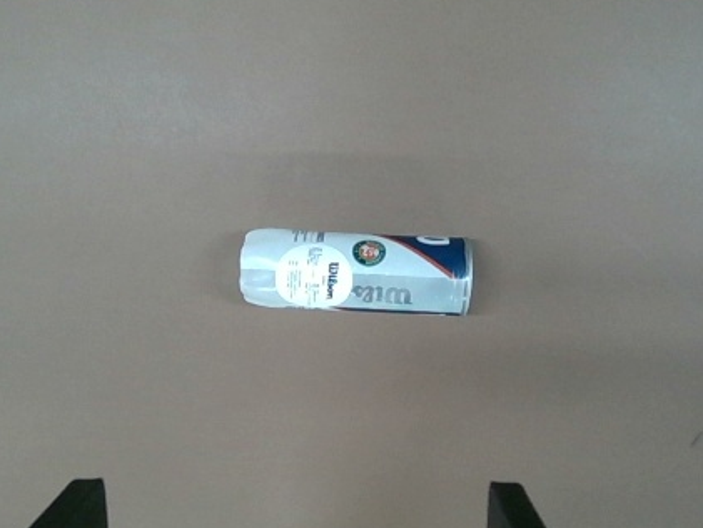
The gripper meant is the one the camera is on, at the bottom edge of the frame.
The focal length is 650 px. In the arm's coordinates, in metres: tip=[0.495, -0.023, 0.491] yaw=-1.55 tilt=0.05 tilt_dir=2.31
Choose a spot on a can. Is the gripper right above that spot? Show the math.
Can: pixel (323, 269)
Going straight down, the gripper lands at: (344, 289)
Offset right in the picture ≈ -0.019 m
Offset up in the picture ≈ 0.018 m
Picture right, in the arm's axes = (cos(yaw), sin(yaw)) = (cos(-1.55), sin(-1.55)) = (0.021, -1.000)
Picture up, in the arm's axes = (-sin(yaw), cos(yaw)) = (1.000, 0.021)
Move = offset right × picture right + offset up × picture up = -0.019 × (0.021, -1.000) + 0.018 × (1.000, 0.021) = (0.018, 0.019) m
Target = tip + move = (0.495, -0.023) + (0.018, 0.019) = (0.513, -0.004) m
Distance to move = √(0.018² + 0.019²) = 0.026 m
Lined up (within 0.02 m)? 0.026 ≥ 0.02, so no
